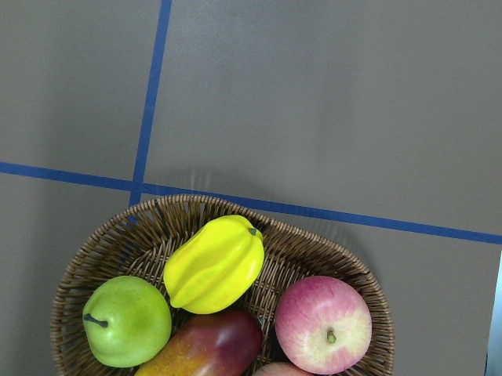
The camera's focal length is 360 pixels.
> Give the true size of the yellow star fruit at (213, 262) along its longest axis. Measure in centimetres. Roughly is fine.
9
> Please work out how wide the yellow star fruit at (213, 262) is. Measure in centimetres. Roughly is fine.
6
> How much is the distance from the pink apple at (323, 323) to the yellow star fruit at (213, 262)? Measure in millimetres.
101
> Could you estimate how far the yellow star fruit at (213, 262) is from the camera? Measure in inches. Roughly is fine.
11
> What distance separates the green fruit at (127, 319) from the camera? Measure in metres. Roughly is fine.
0.29
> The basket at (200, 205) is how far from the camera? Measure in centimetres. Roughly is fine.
33
